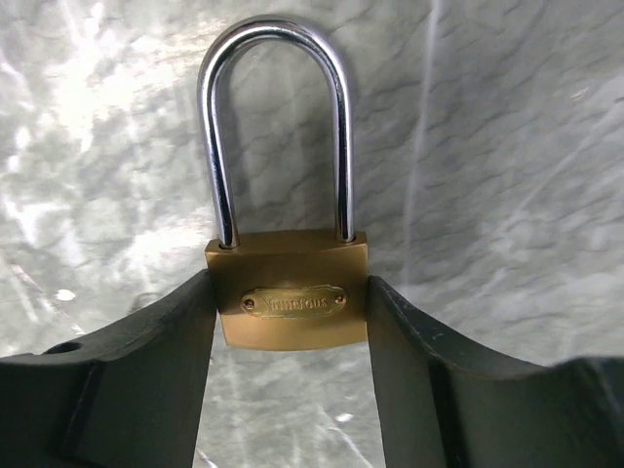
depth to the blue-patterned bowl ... No blue-patterned bowl in view
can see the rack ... No
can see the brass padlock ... Yes
